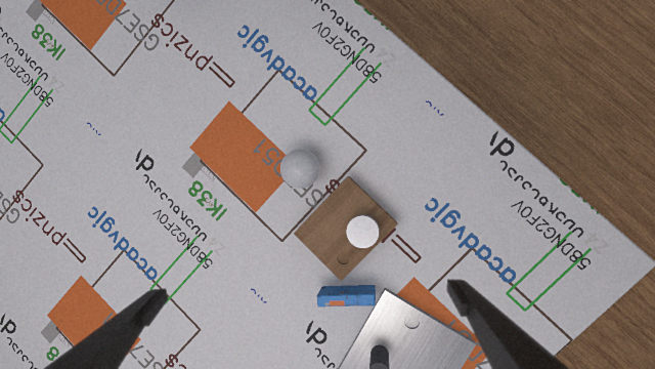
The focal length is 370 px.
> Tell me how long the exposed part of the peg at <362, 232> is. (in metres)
0.018
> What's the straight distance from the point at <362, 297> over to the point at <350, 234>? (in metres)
0.062
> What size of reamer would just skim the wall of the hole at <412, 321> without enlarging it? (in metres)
0.015
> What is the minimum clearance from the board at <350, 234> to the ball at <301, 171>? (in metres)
0.020
